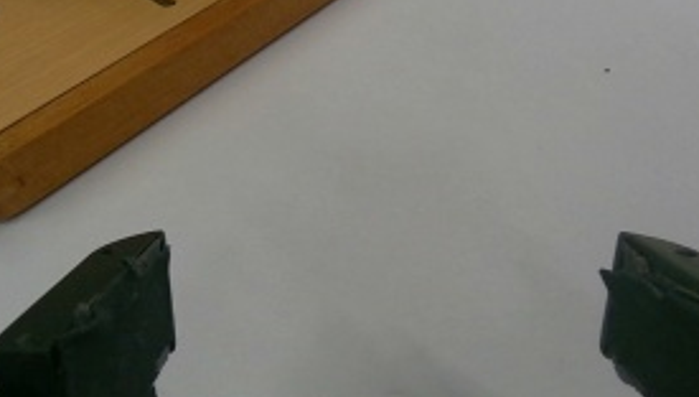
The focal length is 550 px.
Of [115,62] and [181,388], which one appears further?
[115,62]

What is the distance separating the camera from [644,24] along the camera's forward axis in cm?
22.4

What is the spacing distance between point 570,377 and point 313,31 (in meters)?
0.150

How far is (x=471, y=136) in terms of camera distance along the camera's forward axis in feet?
0.597

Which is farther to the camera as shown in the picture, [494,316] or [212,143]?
[212,143]

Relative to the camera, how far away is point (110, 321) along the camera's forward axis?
0.071 m

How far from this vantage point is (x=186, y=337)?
0.450 ft

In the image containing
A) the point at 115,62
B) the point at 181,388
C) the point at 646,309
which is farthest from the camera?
the point at 115,62

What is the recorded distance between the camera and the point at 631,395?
13.1 cm

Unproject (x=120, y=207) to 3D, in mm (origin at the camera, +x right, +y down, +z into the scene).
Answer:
(-67, 3, 161)

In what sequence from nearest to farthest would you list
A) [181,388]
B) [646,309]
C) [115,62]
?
1. [646,309]
2. [181,388]
3. [115,62]

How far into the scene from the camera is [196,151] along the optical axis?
0.175 meters

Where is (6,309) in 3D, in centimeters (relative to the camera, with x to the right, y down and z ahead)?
(-8.9, 2.9, 14.0)

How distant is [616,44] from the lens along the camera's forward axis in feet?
0.705

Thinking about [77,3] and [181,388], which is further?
[77,3]

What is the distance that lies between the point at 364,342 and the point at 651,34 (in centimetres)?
17.3

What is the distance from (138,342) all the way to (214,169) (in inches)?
3.81

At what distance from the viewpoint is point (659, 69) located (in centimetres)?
20.7

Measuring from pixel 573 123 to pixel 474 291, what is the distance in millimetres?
76

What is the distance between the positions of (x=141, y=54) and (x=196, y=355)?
94 millimetres

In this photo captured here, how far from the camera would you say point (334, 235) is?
0.514 ft

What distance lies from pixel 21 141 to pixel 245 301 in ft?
0.245

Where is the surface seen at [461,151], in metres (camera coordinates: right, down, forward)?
(0.036, -0.015, 0.178)
